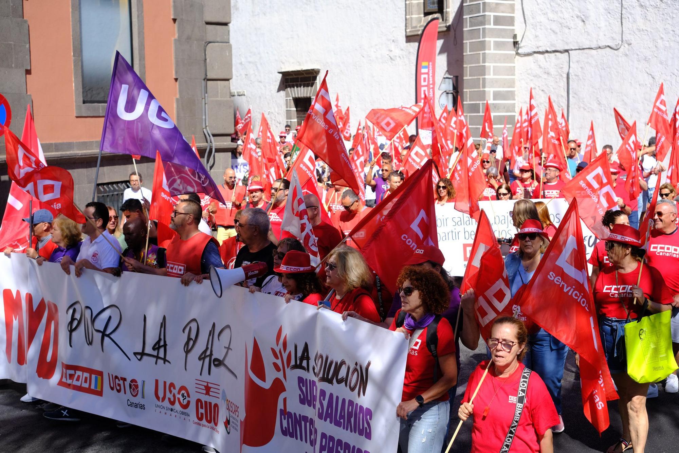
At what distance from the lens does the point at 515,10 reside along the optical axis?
19.7m

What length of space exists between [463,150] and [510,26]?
11021 mm

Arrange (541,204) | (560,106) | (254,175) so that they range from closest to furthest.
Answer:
(541,204)
(254,175)
(560,106)

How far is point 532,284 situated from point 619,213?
2218 millimetres

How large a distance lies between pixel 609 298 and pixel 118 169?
10.2 meters

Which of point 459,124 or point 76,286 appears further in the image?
point 459,124

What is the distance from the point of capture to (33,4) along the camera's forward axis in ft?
38.9

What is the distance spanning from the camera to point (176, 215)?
19.2 feet

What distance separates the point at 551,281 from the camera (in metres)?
4.21

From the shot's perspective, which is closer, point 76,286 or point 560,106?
point 76,286

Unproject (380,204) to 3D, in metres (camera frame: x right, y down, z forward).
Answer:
(0.26, -0.14, 5.02)

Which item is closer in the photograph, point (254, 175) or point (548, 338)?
point (548, 338)

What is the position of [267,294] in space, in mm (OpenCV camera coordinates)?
(-437, 414, 4676)

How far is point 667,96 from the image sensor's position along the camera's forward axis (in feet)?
54.7

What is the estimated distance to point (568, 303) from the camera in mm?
4168

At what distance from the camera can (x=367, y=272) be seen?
448 centimetres

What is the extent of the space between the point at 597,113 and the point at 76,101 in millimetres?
11768

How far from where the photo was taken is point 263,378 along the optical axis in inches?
185

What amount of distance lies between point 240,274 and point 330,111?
9.41ft

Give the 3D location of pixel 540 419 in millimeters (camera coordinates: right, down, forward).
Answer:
(922, 885, 3547)

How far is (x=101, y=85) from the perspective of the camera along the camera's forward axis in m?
13.4

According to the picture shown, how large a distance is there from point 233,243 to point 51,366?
204cm

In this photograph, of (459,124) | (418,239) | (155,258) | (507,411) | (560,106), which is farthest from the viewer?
(560,106)
